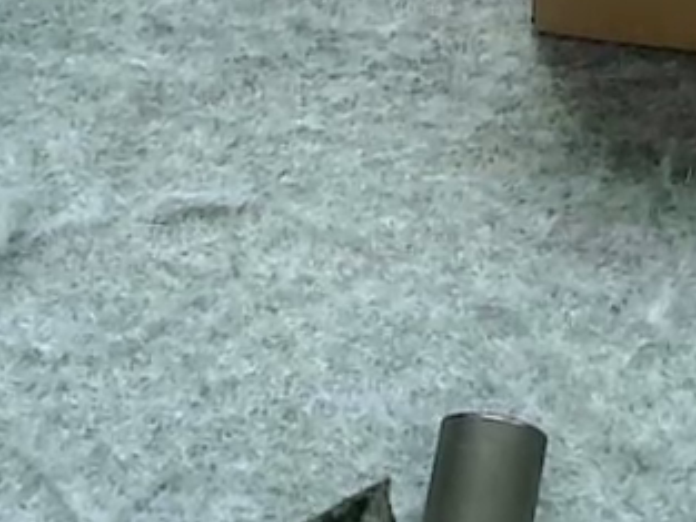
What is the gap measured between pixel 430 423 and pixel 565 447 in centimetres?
2.4

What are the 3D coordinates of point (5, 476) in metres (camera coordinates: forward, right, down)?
(0.180, -0.060, 0.038)

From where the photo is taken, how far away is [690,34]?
0.617ft

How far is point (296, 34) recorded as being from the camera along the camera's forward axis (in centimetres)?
20.9

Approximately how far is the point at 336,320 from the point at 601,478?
2.16 inches

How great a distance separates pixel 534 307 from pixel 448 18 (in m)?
0.064

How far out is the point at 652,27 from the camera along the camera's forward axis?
0.622 ft

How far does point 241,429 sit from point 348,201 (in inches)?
1.87

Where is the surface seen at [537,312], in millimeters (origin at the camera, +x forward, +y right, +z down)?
(178, 34, 9)

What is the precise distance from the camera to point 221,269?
0.624 ft

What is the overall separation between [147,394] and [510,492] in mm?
69

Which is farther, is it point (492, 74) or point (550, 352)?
point (492, 74)

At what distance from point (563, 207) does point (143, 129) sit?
0.273ft

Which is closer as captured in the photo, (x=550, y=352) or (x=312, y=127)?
(x=550, y=352)

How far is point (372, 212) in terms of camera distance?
0.625ft

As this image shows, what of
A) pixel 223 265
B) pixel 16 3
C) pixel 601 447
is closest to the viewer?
pixel 601 447

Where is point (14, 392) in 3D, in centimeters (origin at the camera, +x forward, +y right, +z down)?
(18.7, -6.0, 2.4)

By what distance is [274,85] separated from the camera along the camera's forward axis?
0.671ft

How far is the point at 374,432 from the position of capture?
17.3cm

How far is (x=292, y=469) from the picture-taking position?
17.3 centimetres

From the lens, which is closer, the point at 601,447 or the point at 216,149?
the point at 601,447

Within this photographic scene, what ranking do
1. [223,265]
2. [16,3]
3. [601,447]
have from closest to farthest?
1. [601,447]
2. [223,265]
3. [16,3]

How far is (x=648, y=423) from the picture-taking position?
0.167m
